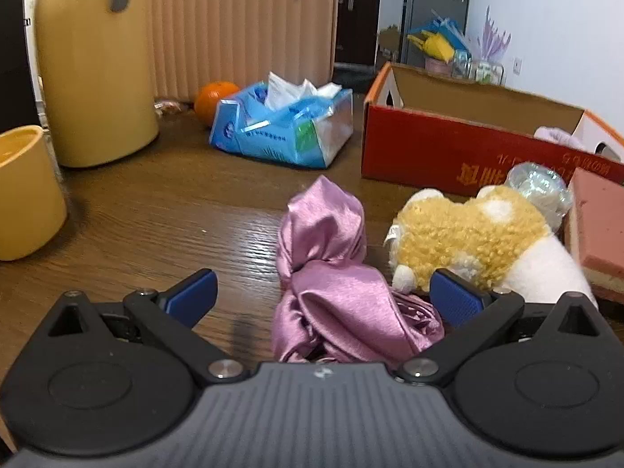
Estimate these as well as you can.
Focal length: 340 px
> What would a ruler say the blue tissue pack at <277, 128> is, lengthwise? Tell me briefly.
14.6 centimetres.
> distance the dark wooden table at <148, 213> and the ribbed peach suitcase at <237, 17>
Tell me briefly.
Around 27.6 centimetres.
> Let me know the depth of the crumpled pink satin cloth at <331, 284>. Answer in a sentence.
It's roughly 13.5 centimetres from the lens.
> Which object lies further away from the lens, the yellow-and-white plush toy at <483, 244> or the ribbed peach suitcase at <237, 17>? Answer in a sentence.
The ribbed peach suitcase is deeper.
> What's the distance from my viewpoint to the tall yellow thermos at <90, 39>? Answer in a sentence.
It's about 23.5 centimetres away.
